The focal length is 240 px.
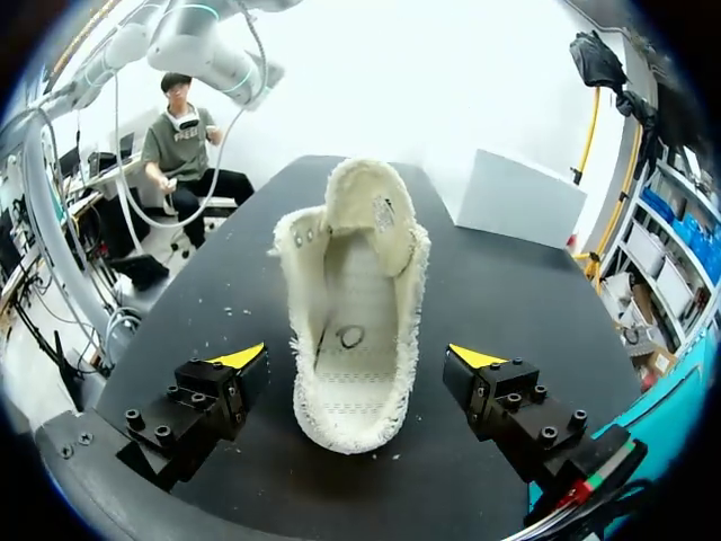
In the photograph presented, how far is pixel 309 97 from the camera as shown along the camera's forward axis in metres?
1.202

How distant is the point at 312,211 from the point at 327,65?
58.94 inches

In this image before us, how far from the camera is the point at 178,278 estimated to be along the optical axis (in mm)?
231

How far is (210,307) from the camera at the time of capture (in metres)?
0.206

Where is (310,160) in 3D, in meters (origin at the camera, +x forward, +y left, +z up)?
(0.658, 0.153, 0.321)

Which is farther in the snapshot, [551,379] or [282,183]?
[282,183]

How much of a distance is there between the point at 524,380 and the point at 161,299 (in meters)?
0.320

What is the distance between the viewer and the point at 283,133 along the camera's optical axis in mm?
1367

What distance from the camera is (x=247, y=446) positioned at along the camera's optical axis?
0.113m

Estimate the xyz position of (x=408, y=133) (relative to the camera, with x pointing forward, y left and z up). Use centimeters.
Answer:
(133.7, -30.4, 85.7)

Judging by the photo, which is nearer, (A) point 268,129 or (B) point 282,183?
(B) point 282,183

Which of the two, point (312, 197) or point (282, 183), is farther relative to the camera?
point (282, 183)

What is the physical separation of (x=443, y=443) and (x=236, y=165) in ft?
6.281

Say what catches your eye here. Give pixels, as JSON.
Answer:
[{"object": "shoe", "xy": [354, 304]}]

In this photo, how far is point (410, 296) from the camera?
0.134m

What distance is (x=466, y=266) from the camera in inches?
11.80

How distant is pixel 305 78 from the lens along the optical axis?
43.81 inches

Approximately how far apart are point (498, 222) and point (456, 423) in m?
0.353
